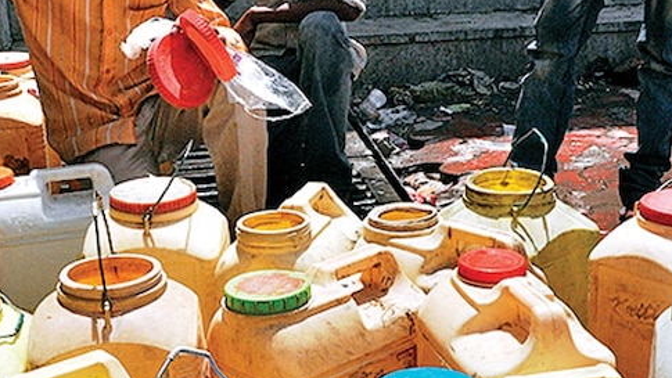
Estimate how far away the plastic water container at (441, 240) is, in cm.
259.4
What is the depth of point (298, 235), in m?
2.582
